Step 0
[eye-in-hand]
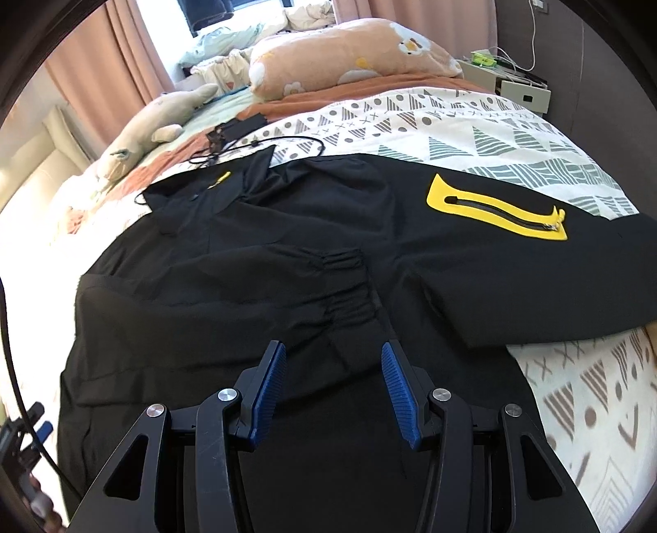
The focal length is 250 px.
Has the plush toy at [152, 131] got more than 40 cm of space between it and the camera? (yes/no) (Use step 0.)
Yes
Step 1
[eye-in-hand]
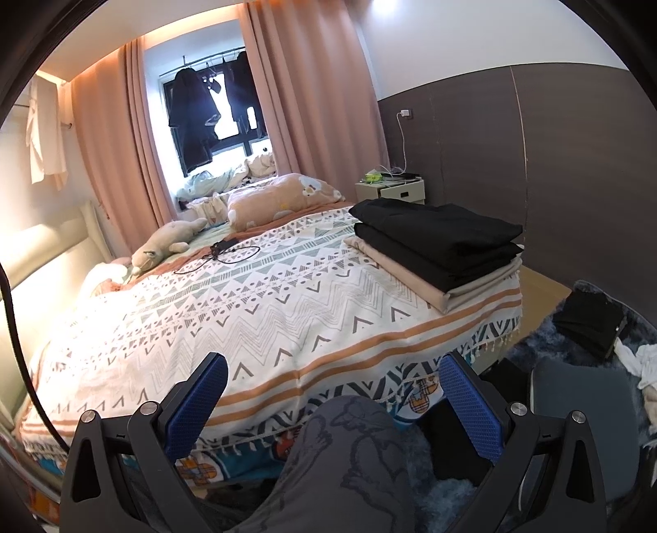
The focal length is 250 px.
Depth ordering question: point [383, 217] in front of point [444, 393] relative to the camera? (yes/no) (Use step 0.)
No
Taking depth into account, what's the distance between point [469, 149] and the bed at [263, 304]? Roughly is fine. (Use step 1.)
~144 cm
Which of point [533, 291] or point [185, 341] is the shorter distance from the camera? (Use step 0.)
Point [533, 291]
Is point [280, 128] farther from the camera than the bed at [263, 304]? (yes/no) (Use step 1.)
Yes
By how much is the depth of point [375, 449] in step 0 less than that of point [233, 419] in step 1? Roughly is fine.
23 cm
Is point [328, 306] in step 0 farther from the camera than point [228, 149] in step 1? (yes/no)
No
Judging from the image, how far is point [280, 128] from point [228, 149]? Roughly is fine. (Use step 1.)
~101 cm
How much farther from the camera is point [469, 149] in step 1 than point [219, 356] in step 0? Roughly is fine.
103 cm
